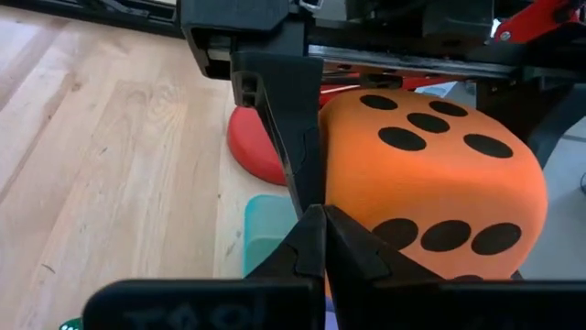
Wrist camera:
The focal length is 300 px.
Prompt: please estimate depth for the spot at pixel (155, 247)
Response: around 25.3cm

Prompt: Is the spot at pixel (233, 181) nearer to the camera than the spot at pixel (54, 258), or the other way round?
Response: the spot at pixel (54, 258)

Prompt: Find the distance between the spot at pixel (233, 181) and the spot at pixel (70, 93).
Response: around 19.4cm

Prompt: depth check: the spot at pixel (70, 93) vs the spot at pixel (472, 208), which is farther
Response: the spot at pixel (70, 93)

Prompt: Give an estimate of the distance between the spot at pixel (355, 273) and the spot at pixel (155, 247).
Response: around 23.2cm

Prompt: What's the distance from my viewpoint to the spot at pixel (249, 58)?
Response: around 10.5cm

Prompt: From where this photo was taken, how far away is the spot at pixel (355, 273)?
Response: around 6.9cm

